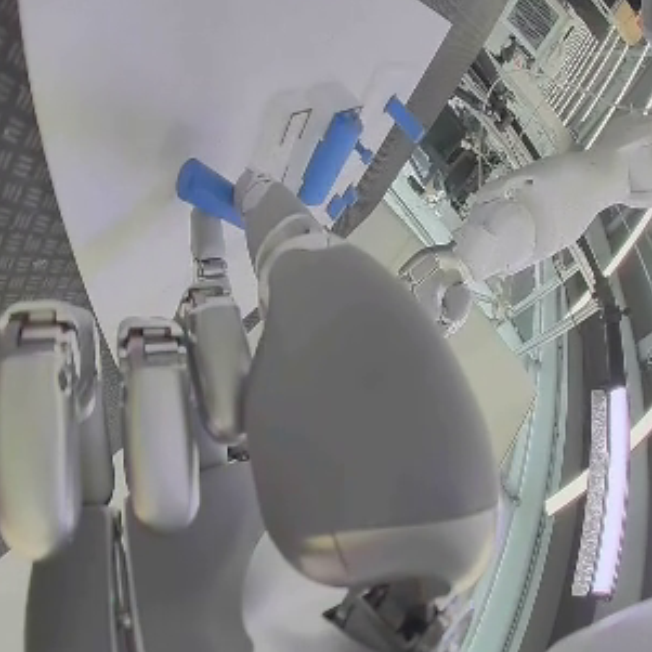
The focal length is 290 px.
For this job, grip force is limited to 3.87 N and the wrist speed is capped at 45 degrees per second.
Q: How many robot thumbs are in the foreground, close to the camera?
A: One
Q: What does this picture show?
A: A grey robotic hand reaches over a pale work surface and touches a blue cylindrical object, with other blue parts close by.
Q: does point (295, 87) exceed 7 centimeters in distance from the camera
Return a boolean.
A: True
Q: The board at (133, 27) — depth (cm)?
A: 5.4
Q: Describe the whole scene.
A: A grey robotic hand with jointed fingers fills the foreground, its fingertips at a blue cylinder on a whitish surface. More blue pieces and a pale part lie nearby, and another light-coloured robotic arm and hand is at the right. Behind are a cluttered indoor work area and bright strip lighting, curved by the wide-angle lens.
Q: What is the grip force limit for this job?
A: 3.87 N
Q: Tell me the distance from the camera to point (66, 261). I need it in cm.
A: 9.3
